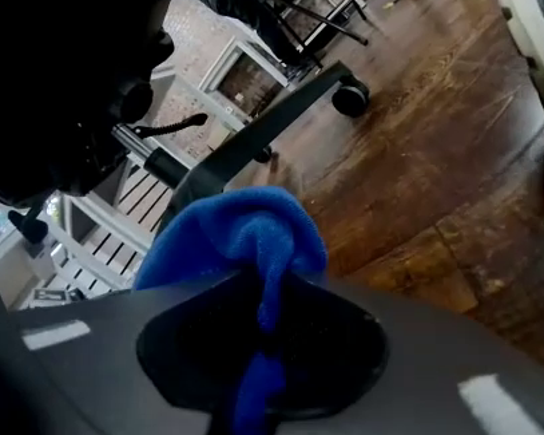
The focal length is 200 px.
Is the surface at x=250, y=86 less than 36 inches away from where the picture was taken? (yes/no)
=> no
Taking depth into account, what's the distance between the surface at x=210, y=18 and the surface at x=417, y=288? Roughly is fine. Don't use digits.
=> one hundred twenty-one inches
Which is the far one, the surface at x=433, y=241 or the surface at x=317, y=209?
=> the surface at x=317, y=209
Estimate the camera's range to the surface at x=417, y=288. Roughly is fine. Don't use digits.
=> five inches
